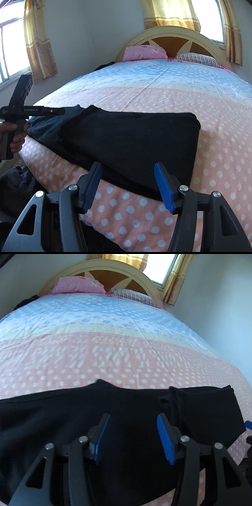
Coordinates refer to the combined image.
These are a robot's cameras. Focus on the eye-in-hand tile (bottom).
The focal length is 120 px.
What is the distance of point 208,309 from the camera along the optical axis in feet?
4.478

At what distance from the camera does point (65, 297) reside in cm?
71.4

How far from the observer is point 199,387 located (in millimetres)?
237

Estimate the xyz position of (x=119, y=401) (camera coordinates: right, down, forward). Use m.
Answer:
(-0.010, 0.030, 0.164)

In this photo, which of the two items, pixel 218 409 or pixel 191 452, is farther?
pixel 218 409

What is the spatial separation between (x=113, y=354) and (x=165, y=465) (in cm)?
23.6

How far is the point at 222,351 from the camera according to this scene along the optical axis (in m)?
1.228

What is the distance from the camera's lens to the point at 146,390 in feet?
0.615

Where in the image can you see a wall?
[243, 331]

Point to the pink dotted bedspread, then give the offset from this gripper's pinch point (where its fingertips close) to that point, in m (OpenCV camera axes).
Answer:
(117,362), offset (-0.026, -0.080, 0.120)

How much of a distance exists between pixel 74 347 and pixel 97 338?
75 millimetres

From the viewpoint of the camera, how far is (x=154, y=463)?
116 mm

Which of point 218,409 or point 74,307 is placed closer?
point 218,409

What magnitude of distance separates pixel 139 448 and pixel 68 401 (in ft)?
0.355

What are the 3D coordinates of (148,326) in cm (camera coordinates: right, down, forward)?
(9.9, -24.7, 49.8)

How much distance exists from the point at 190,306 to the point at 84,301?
2.012m

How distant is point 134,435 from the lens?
137 mm

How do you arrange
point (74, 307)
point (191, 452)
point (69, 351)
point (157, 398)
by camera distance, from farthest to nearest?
point (74, 307)
point (69, 351)
point (157, 398)
point (191, 452)

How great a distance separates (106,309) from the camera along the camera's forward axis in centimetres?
57.1

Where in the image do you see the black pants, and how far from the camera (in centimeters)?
(136, 401), 17.1 centimeters
